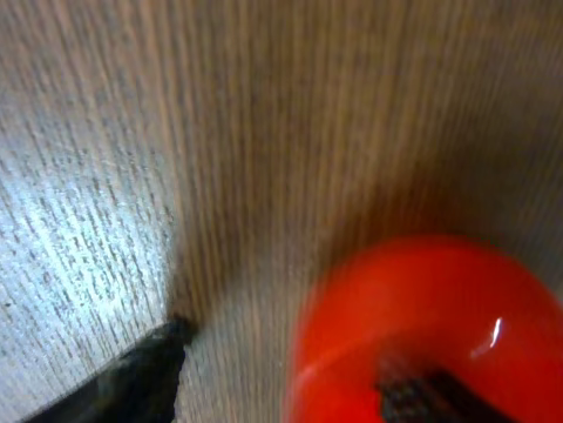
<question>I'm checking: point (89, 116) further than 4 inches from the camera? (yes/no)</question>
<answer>No</answer>
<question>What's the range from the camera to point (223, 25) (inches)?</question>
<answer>2.4</answer>
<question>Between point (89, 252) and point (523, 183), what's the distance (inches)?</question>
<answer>3.7</answer>
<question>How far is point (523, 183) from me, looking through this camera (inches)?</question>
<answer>3.1</answer>
